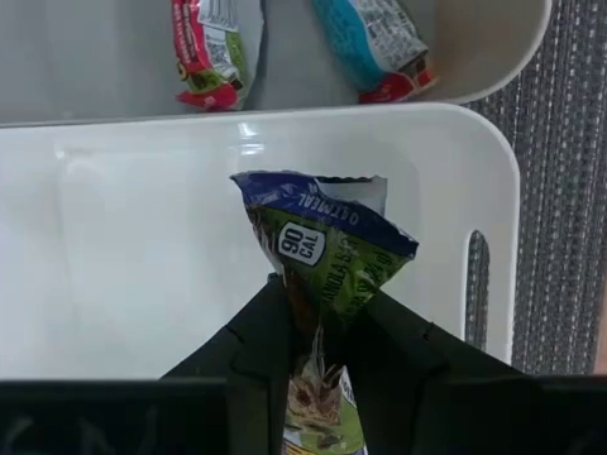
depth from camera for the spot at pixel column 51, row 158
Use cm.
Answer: 18.7 centimeters
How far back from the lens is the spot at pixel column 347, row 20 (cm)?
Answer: 15.6 centimeters
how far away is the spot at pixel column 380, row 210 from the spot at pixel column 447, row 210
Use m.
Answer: 0.122 meters
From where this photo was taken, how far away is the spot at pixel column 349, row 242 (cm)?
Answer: 8.4 centimeters
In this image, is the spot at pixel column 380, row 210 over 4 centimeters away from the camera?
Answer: yep
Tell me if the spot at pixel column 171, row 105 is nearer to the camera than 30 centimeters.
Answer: yep
